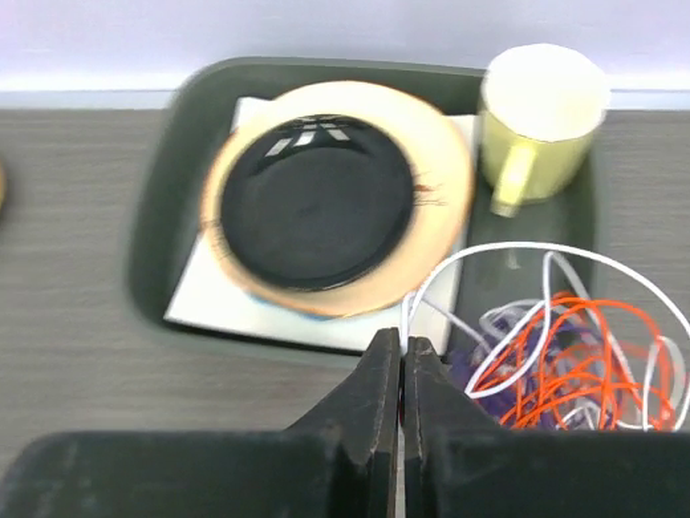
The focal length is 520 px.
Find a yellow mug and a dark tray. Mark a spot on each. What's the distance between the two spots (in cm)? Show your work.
Yellow mug: pixel (536, 108), depth ≈ 35.3 cm
Dark tray: pixel (155, 194), depth ≈ 40.9 cm
Gap in the image plane ≈ 29.2 cm
Depth gap = 40.9 − 35.3 = 5.6 cm
Total distance = √(gap in the image plane² + depth gap²) = √(29.2² + 5.6²) = 29.7 cm
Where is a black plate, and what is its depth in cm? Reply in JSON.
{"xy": [317, 201], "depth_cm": 39.7}
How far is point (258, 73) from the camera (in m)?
0.443
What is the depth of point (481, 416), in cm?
8.7
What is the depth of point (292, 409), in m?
0.397
